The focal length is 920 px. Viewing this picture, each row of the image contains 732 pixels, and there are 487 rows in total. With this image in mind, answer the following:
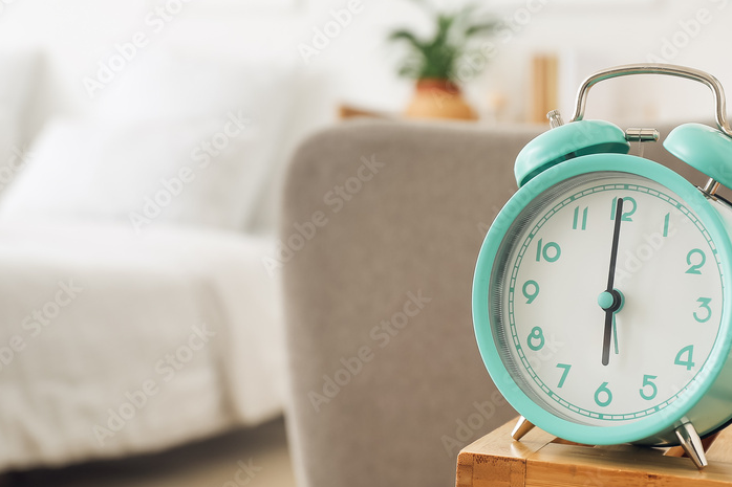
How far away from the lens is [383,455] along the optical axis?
4.13 ft

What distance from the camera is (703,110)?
257 cm

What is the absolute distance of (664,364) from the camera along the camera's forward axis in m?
0.51

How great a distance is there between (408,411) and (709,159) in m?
0.80

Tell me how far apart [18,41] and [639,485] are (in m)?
3.56

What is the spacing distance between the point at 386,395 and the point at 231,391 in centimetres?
107

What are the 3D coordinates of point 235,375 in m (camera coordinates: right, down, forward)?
(-0.31, 0.32, 2.24)

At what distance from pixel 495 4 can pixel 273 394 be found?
1.40m

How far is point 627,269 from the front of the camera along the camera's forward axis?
53 centimetres

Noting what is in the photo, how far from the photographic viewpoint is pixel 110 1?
11.2ft

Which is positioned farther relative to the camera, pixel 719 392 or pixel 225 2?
pixel 225 2

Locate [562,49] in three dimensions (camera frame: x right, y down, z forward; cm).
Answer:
(61, -60, 279)

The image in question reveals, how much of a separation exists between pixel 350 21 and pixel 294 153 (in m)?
1.89

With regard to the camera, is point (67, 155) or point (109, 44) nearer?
point (67, 155)

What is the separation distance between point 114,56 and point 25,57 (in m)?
0.35

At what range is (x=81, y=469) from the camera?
7.76 ft

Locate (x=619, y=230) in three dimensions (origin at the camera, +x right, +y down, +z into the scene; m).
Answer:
(0.15, -0.01, 0.53)

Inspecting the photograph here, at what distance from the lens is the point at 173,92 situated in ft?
9.85

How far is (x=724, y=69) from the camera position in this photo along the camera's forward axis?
8.45ft

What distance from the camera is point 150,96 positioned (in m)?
3.04

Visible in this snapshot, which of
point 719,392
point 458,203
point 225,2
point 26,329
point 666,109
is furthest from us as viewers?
point 225,2

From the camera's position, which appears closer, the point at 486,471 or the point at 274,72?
the point at 486,471

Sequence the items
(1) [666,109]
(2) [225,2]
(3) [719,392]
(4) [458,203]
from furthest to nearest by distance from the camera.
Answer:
(2) [225,2] > (1) [666,109] > (4) [458,203] > (3) [719,392]
